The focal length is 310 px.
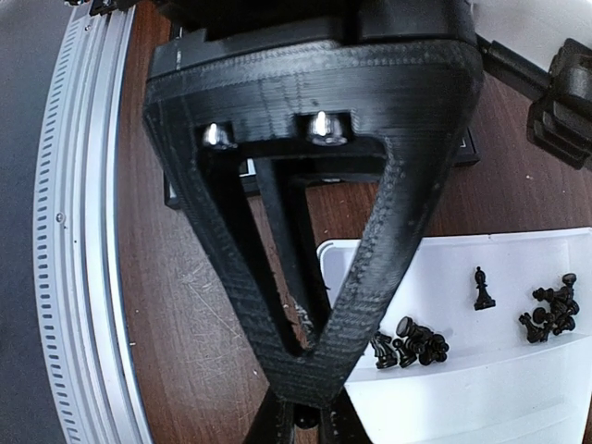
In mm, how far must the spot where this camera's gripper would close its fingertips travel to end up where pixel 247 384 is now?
179

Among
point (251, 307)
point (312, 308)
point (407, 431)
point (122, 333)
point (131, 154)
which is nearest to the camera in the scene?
point (251, 307)

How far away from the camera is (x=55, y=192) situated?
0.276 meters

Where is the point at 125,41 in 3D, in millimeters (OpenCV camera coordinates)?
(-222, -226, 310)

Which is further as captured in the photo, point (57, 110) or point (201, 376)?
point (57, 110)

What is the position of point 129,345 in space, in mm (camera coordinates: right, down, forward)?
(-161, 118, 250)

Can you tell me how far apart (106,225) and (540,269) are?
0.425m

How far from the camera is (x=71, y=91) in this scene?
29.9 centimetres

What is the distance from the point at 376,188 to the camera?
10.37 inches

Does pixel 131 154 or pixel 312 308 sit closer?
pixel 312 308

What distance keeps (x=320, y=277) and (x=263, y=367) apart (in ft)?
0.125

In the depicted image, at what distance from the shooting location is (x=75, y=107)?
0.294 meters

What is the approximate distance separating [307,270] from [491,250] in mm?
225

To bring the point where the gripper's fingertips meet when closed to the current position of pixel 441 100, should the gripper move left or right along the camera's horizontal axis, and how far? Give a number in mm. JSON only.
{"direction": "right", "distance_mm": 19}

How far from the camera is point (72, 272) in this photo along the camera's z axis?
262 mm

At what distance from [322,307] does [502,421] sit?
0.279 metres

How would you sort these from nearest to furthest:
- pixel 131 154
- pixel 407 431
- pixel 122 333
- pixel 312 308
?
pixel 312 308 → pixel 407 431 → pixel 122 333 → pixel 131 154

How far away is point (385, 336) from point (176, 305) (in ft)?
0.588

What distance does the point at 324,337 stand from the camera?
6.3 cm

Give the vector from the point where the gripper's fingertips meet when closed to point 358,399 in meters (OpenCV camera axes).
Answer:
(0.047, 0.095, 0.139)

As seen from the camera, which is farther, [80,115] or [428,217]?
[80,115]

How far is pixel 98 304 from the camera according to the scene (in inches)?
10.11

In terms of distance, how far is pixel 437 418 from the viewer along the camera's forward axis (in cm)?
22.3

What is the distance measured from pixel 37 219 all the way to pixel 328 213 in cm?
32.6

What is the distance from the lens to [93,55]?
1.012 ft

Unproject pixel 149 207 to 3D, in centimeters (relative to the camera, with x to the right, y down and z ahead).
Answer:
(-14.1, -1.2, 27.1)

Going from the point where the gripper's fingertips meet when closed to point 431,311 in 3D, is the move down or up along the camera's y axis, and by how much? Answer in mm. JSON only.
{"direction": "down", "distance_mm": 22}
